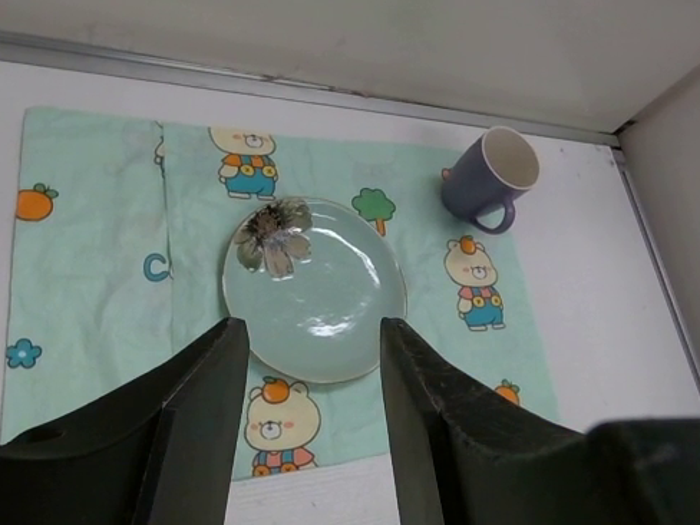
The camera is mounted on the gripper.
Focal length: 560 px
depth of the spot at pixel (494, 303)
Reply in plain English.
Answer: It's roughly 67.4 cm from the lens.
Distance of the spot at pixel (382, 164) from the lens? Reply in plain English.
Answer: Somewhere near 68.6 cm.
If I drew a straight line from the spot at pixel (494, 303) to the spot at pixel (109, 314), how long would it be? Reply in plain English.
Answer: Looks like 42.7 cm.
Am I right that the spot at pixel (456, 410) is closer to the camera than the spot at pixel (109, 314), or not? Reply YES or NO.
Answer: YES
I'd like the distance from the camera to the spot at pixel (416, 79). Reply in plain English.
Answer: I'd estimate 73.4 cm.
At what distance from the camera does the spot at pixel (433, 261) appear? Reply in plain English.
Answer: Depth: 65.9 cm.
